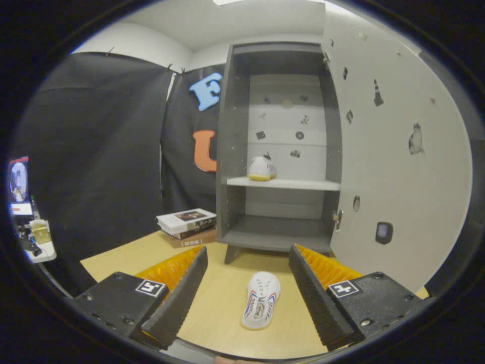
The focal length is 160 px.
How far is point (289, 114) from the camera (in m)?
0.65
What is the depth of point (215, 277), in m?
0.45
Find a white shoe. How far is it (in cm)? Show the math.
Location: (260, 168)
Opposite edges: (247, 173), (273, 165)
Apparent size = √((273 - 247)² + (173 - 165)²) = 27 px
Actual size ≈ 8.0 cm
Distance from the camera = focal length × actual size / apparent size = 160 × 8.0 / 27 = 47.4 cm
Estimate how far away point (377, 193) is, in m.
0.21
